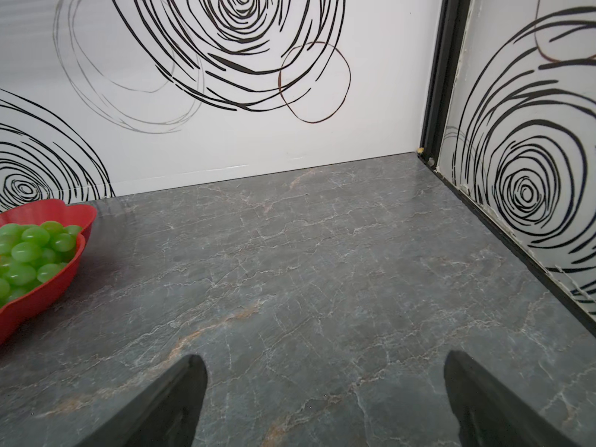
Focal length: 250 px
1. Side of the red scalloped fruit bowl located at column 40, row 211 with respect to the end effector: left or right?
Pretty sure it's left.
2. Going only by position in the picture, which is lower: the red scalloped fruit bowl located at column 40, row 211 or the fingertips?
The fingertips are lower in the picture.
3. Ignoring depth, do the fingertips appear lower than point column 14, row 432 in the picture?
No.
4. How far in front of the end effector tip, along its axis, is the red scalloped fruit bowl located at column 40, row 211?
24.5 cm.
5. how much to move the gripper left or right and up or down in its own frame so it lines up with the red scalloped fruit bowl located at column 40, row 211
You'd move 37.3 cm left and 5.0 cm down.
